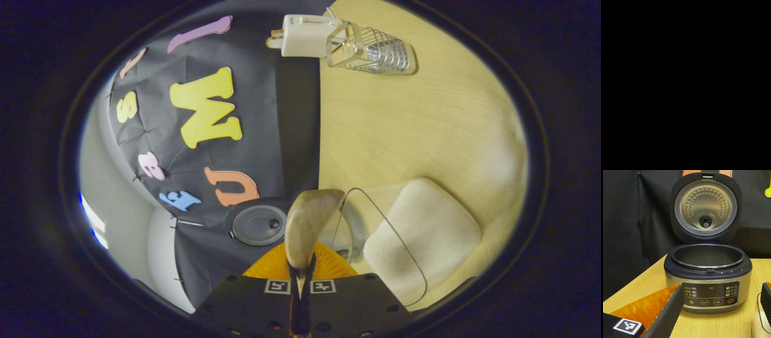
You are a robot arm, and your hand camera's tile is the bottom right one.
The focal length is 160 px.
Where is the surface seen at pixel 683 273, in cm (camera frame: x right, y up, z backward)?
(-0.9, -4.8, -33.8)

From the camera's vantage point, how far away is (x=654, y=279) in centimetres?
56.8

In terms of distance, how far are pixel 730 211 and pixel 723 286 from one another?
0.258 m

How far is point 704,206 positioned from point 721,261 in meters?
0.195

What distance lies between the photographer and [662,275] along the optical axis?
1.955 ft

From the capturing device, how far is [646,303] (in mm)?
124

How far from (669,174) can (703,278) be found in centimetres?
68.7

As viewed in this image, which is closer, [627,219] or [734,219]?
[734,219]

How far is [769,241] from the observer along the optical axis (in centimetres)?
67.8

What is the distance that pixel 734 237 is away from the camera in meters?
0.731

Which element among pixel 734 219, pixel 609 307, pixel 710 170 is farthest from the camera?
pixel 710 170

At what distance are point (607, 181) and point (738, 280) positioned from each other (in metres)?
0.801

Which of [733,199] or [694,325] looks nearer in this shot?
[694,325]

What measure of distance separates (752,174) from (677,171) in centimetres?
39.4

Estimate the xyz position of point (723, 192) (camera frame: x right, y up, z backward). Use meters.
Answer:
(0.097, 0.194, -0.406)

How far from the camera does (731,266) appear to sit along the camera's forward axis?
340 millimetres

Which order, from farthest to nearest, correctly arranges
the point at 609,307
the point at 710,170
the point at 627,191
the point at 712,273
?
the point at 627,191, the point at 710,170, the point at 609,307, the point at 712,273

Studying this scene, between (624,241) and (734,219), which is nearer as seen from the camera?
(734,219)

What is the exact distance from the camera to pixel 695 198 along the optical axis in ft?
1.402

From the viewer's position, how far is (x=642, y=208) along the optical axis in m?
0.853

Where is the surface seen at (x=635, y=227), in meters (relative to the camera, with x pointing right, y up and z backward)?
(-0.302, 0.152, -0.881)

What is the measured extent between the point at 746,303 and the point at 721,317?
0.087 meters

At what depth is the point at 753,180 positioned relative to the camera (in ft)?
1.993
